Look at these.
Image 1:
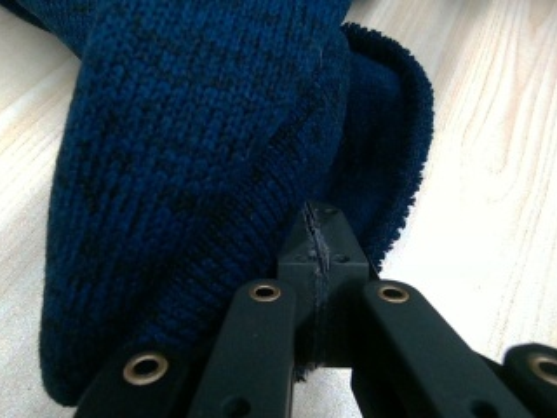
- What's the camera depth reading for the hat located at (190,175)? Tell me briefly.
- The camera is 3 in from the hat located at (190,175).
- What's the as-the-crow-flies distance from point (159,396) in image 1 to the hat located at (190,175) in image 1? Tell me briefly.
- Roughly 2 in in a straight line.
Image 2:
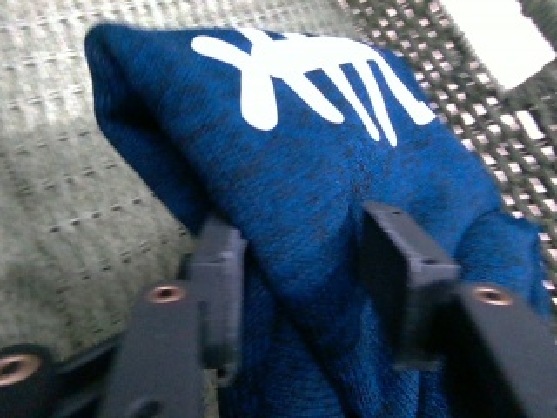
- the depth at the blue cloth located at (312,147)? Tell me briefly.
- That's 4 in.
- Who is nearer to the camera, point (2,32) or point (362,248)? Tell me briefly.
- Point (362,248) is in front.
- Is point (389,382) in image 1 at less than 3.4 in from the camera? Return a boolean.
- true
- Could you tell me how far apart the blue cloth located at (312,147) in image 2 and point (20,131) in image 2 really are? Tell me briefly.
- Close to 7 in.
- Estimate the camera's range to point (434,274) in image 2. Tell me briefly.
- It's 3 in away.
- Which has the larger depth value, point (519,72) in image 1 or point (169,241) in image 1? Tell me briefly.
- Looks like point (519,72) in image 1.
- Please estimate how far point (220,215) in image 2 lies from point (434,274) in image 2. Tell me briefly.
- Around 2 in.
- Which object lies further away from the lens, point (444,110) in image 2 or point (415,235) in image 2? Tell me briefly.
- Point (444,110) in image 2 lies farther out.
